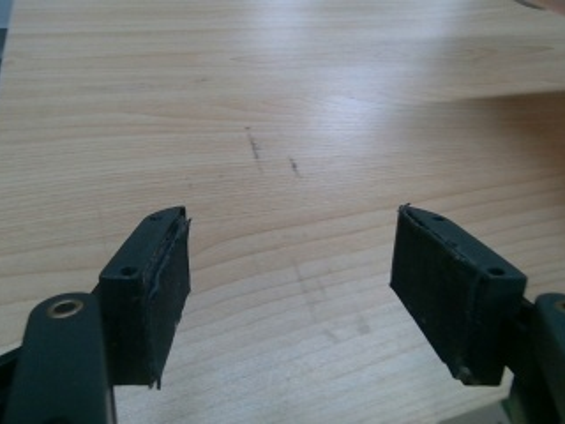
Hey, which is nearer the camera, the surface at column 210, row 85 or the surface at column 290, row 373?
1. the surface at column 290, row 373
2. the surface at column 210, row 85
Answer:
1
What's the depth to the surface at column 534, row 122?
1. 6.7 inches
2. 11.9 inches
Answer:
2
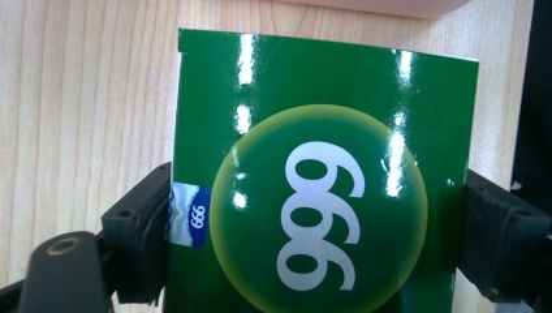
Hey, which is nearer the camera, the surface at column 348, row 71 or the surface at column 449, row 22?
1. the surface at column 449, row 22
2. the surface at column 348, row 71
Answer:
2
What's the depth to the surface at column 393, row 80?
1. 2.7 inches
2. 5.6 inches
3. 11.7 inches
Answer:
1
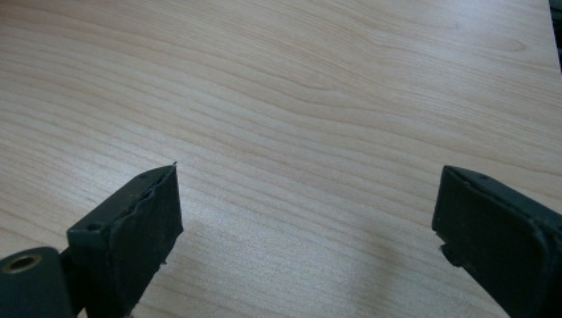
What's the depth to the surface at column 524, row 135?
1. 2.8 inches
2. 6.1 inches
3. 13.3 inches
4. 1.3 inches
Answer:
2
